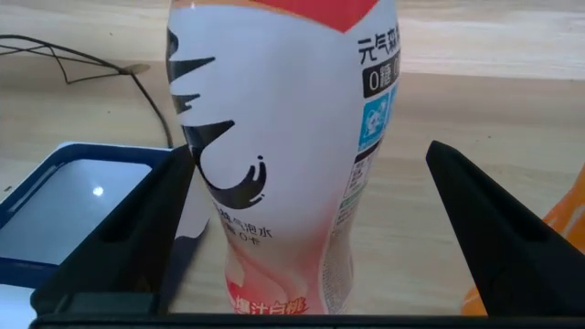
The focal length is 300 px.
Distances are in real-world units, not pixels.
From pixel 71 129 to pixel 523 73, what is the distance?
1.814 feet

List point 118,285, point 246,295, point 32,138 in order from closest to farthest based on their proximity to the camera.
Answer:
1. point 118,285
2. point 246,295
3. point 32,138

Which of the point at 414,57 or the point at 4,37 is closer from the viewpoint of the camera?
the point at 414,57

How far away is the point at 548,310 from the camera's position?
65 mm

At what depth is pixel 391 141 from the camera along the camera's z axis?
0.976 feet

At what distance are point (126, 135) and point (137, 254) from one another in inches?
11.30

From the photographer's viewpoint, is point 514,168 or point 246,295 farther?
point 514,168

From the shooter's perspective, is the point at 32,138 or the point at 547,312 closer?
the point at 547,312

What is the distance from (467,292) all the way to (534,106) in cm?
27.6

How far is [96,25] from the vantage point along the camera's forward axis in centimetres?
47.4

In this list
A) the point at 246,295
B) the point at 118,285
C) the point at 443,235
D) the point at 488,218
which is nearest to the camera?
the point at 118,285

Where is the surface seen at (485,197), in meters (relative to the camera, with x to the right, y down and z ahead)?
(0.060, 0.010, 0.092)

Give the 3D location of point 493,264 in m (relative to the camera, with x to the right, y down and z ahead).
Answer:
(0.057, 0.028, 0.083)

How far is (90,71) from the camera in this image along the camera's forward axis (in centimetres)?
46.1

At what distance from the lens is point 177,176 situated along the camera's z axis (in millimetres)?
99

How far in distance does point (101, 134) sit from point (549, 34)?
523 millimetres

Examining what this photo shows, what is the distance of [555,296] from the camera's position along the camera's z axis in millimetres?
63

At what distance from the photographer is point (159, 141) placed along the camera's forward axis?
12.15 inches

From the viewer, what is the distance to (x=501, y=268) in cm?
8.0

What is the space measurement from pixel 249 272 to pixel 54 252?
0.317 ft

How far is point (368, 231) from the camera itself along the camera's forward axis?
8.54 inches

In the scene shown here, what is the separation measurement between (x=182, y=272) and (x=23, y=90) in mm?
429

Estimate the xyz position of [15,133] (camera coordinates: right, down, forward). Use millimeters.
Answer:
(-312, -36, 331)
